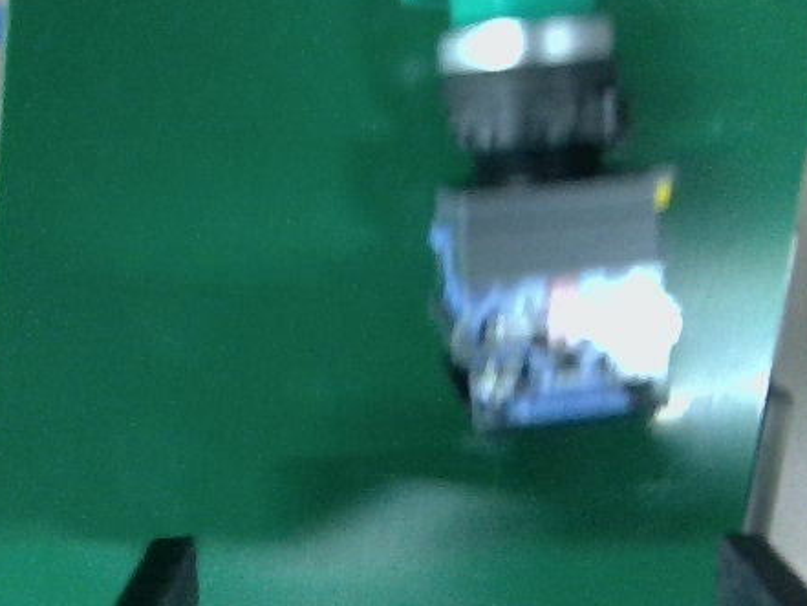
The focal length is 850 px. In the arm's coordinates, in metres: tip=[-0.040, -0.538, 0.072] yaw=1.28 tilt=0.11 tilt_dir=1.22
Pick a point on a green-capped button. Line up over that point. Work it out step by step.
Green-capped button: at (546, 257)
Spot straight below the gripper: (457, 540)
Gap right in the picture ~ 0.011 m
Gap up in the picture ~ 0.059 m
Picture right, in the arm's axes = (cos(yaw), sin(yaw)) = (cos(1.28), sin(1.28)) = (0.287, 0.958)
Picture up, in the arm's axes = (-sin(yaw), cos(yaw)) = (-0.958, 0.287)
Move = gap right * picture right + gap up * picture up = 0.011 * (0.287, 0.958) + 0.059 * (-0.958, 0.287) = (-0.053, 0.027) m
Target = tip + move = (-0.040, -0.538) + (-0.053, 0.027) = (-0.093, -0.511) m
Distance to move = sqrt((-0.053)**2 + 0.027**2) = 0.059 m
Lined up before the move (within 0.02 m)? 0.059 >= 0.02, so no
